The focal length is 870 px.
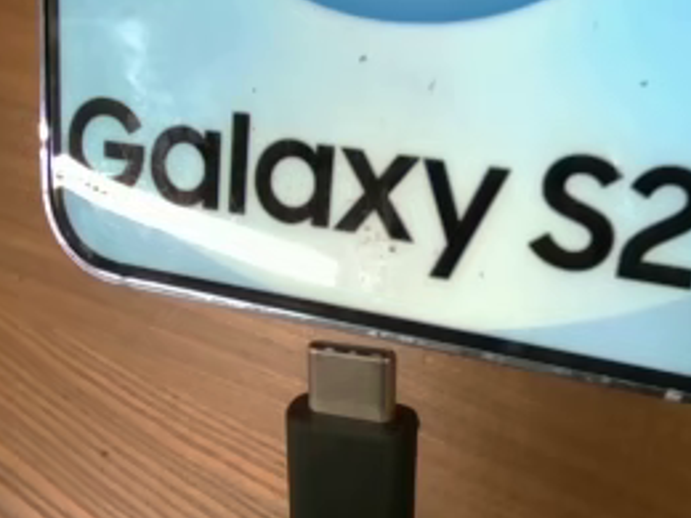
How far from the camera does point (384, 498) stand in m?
0.085

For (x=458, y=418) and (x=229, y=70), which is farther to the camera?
(x=458, y=418)

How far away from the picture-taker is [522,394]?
1.311ft

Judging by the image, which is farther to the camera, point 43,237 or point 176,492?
point 43,237

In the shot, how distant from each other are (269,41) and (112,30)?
1.6 centimetres

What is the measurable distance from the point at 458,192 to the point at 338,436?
0.030m

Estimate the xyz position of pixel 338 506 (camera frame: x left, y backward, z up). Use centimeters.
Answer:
(0.1, -8.7, -2.5)

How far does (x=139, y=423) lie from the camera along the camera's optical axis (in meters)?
0.470

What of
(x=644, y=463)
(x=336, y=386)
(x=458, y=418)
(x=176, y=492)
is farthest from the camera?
(x=176, y=492)

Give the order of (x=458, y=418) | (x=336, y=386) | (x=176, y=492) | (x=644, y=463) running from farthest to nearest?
1. (x=176, y=492)
2. (x=458, y=418)
3. (x=644, y=463)
4. (x=336, y=386)

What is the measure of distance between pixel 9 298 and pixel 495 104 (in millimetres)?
502

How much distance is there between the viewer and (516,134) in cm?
6.7

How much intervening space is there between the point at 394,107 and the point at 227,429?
398 mm

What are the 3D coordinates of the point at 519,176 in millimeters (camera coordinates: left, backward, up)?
(-14, -68, 6)

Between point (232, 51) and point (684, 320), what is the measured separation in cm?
4.3

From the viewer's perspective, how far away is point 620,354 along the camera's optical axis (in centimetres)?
6.7

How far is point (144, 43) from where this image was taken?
3.11 inches

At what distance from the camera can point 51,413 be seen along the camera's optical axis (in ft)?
1.613

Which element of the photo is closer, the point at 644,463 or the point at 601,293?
the point at 601,293

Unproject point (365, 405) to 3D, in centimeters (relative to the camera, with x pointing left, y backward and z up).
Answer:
(-0.2, -8.7, -1.5)

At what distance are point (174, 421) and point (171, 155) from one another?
0.403 meters

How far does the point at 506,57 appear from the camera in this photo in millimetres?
67

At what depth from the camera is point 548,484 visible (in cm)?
38.6
